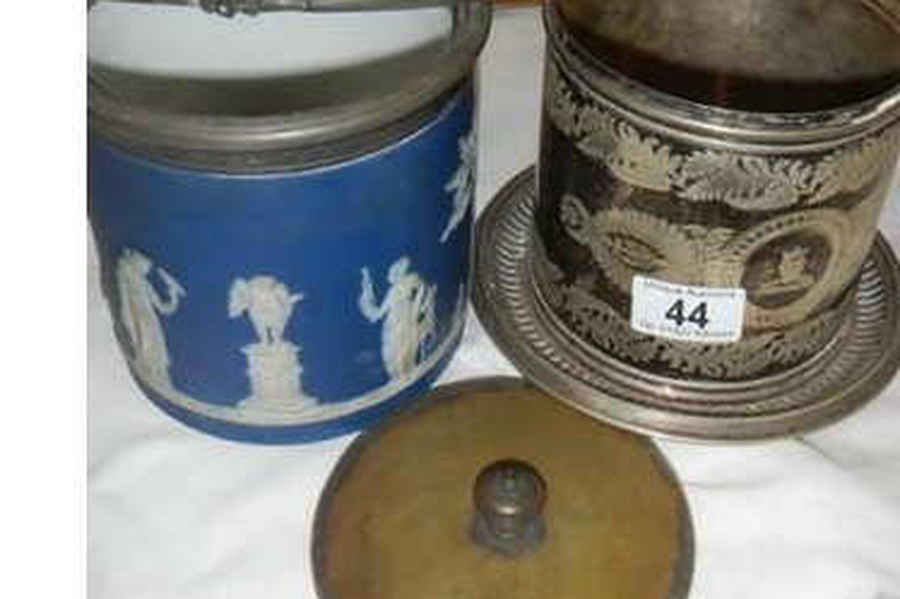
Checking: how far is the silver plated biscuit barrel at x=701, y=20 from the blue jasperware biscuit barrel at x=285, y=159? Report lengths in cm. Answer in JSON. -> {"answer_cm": 20.0}
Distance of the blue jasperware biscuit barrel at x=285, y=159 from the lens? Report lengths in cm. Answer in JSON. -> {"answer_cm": 52.4}
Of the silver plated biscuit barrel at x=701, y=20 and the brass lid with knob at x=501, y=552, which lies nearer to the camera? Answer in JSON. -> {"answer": "brass lid with knob"}
